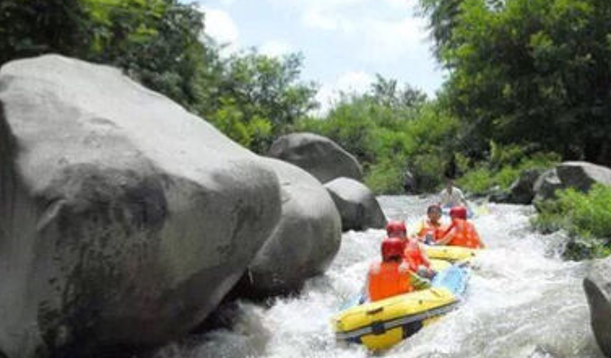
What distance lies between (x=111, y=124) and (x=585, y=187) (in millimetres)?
10012

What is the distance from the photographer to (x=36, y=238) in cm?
721

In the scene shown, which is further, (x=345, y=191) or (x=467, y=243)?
(x=345, y=191)

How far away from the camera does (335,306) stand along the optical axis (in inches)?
398

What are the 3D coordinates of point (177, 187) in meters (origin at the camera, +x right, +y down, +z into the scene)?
(-1.02, 0.08, 7.47)

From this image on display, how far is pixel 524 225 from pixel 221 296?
8.15m

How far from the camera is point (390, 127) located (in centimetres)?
3879

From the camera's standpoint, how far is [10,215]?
25.3 feet

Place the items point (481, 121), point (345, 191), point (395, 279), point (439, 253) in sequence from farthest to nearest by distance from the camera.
point (481, 121) → point (345, 191) → point (439, 253) → point (395, 279)

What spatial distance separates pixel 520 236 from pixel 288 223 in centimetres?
540

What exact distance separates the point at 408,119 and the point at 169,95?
958 inches

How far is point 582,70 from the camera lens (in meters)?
21.4

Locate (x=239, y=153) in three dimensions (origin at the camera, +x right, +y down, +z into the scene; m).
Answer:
(-0.61, -0.23, 8.64)

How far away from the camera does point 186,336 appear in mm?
8412

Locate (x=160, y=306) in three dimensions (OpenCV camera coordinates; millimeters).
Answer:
(-1220, 1085, 7810)

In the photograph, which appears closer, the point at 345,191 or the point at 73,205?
the point at 73,205

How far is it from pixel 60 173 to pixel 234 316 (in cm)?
269

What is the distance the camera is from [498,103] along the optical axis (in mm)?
23232

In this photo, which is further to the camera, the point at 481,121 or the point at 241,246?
the point at 481,121

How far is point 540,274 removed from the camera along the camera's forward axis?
1093 cm

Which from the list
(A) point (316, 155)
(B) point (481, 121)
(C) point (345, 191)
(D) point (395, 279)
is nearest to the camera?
(D) point (395, 279)

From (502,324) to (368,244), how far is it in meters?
5.59

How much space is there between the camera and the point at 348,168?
19714 mm
